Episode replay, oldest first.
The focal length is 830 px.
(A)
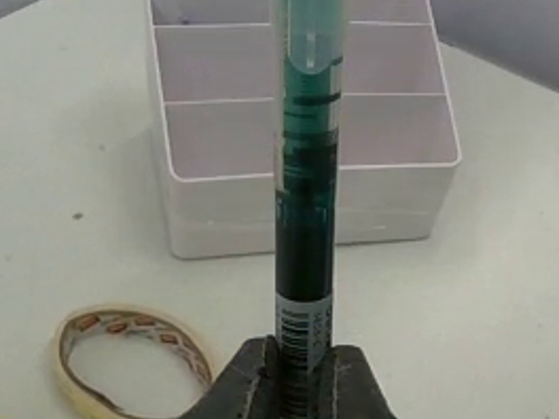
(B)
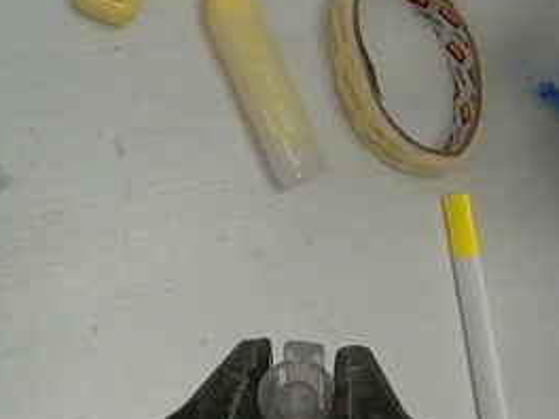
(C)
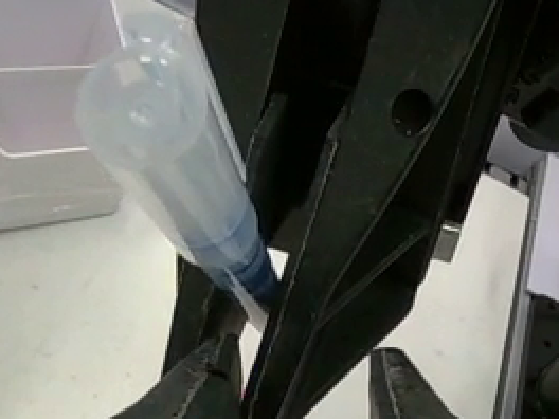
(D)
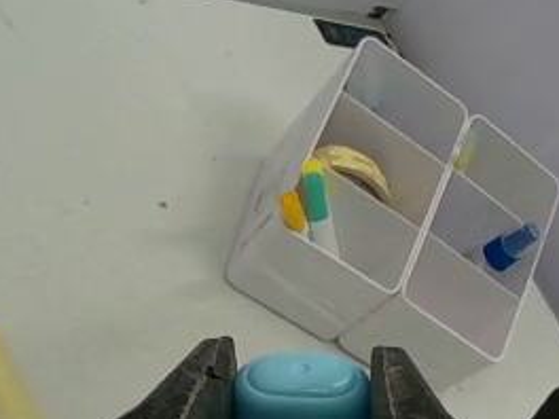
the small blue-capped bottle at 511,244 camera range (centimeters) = 57.1
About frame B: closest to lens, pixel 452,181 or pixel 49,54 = pixel 49,54
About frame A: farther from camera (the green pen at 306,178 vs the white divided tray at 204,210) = white divided tray
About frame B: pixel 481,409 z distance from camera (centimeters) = 37.7
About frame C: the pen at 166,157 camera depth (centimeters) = 8.2
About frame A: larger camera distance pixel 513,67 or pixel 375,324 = pixel 513,67
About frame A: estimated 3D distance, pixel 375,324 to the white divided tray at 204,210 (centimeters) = 13.0
